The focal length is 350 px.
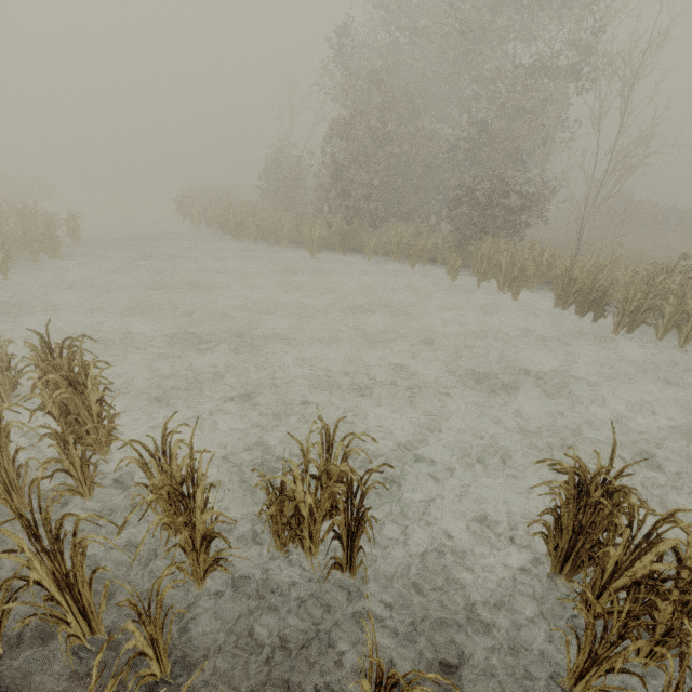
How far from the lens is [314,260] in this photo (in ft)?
57.5

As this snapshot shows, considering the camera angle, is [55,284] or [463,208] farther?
[463,208]

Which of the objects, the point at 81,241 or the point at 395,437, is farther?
the point at 81,241

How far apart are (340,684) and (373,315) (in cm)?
930

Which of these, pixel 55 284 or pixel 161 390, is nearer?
pixel 161 390

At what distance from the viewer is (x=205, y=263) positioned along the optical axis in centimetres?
1599

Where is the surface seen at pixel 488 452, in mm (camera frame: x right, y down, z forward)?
(2434, 1823, 5922)

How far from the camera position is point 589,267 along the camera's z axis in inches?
562

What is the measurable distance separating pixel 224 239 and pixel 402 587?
68.7ft

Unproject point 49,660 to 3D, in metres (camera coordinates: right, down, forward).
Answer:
(-2.71, 2.87, 3.16)

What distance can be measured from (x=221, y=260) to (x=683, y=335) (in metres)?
17.4

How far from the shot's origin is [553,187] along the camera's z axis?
65.3 feet

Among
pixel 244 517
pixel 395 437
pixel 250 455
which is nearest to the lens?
pixel 244 517

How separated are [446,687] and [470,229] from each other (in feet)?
56.8

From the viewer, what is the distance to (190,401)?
6801 mm

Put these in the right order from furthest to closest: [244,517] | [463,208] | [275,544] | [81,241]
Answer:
[81,241], [463,208], [244,517], [275,544]

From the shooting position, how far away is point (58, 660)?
3164 mm

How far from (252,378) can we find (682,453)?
27.0ft

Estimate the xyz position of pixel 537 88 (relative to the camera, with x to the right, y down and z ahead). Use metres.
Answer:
(8.62, -11.58, 15.54)

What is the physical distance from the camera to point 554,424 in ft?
21.9
